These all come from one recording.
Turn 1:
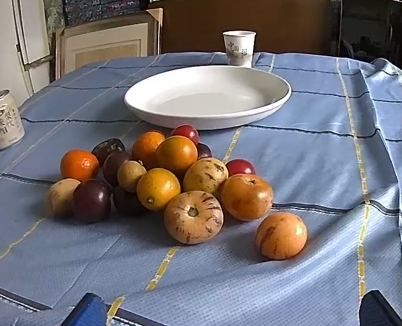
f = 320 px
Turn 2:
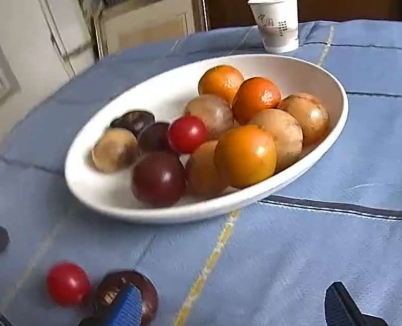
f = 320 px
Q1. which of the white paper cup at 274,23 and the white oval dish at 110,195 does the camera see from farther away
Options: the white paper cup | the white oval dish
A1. the white paper cup

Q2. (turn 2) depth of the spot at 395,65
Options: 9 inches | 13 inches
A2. 13 inches

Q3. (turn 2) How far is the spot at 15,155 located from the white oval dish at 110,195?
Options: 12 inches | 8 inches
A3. 12 inches

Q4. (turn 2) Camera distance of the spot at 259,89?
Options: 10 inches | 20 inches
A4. 10 inches

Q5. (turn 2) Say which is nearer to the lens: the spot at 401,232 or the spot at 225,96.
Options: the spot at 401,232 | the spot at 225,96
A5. the spot at 401,232

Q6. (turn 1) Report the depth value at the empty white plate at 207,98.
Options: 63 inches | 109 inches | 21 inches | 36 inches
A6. 21 inches

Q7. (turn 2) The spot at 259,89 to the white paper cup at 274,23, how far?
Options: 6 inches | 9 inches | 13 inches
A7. 9 inches

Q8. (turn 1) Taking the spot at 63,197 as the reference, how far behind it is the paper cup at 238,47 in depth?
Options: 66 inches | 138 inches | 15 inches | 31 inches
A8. 15 inches

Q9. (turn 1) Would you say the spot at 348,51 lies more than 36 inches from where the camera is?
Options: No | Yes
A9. Yes

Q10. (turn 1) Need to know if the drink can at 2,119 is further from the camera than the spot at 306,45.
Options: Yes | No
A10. No

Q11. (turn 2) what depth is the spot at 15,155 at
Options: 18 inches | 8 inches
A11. 18 inches

